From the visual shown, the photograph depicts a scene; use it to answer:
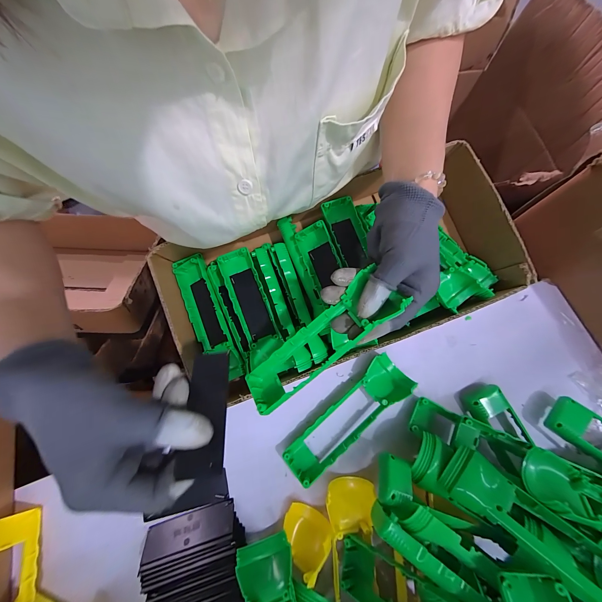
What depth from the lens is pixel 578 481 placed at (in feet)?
0.73

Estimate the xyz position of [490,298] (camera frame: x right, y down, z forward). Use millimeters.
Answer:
(232, -3, 311)

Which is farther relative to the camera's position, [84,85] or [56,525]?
[56,525]

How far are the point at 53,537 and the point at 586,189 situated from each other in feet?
2.19

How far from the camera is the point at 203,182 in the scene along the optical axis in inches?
7.74

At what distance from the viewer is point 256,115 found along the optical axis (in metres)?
0.18

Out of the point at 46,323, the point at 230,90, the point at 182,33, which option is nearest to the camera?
the point at 182,33

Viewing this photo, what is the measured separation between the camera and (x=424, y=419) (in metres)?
0.29

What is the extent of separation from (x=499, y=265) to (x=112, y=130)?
0.42 metres

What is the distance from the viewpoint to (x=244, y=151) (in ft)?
0.62

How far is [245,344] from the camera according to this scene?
0.31 metres

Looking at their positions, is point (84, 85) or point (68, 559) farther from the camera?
point (68, 559)

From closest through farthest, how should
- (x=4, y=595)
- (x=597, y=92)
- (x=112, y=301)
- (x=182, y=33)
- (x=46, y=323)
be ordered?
(x=182, y=33) → (x=46, y=323) → (x=4, y=595) → (x=112, y=301) → (x=597, y=92)

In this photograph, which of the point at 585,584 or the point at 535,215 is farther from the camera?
the point at 535,215

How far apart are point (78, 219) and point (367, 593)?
26.74 inches

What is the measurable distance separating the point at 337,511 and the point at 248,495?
9.7cm

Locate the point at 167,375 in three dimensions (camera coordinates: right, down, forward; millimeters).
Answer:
(-102, 57, 195)

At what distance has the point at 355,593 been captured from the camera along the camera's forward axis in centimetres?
23.6

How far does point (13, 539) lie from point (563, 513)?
1.639 ft

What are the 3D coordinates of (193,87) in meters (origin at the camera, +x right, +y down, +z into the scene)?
(-0.067, -0.133, 0.159)

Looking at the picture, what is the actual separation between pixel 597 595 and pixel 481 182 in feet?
1.25

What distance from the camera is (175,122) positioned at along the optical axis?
6.62 inches

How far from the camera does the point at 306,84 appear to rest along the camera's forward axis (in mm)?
157
